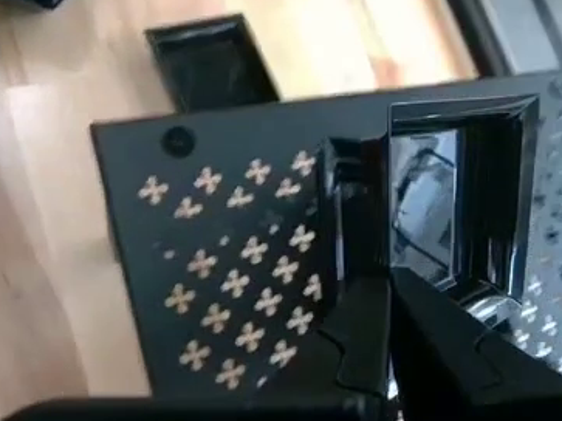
> What's the range from the camera to the spot at (380, 112)? I need it in millimeters.
176 millimeters.
> From this vantage point, how far off is the rack located at (228, 256)? I need it in millimeters.
149 millimeters.
> How far apart are the rack located at (228, 256) and the spot at (558, 79) in real space, point to point? I need it in millimeters.
168 millimeters.
> Does the camera see the spot at (558, 79) from a shorter distance than the spot at (209, 203)?
No.
> Which of the spot at (171, 359) or the spot at (477, 58) is the shorter distance from the camera?
The spot at (171, 359).
> From this vantage point, how far off is the spot at (428, 65)? I need it in millimeters.
367 millimeters.
> What is the distance between the camera and the spot at (47, 328)? I need it in millimeters.
257 millimeters.
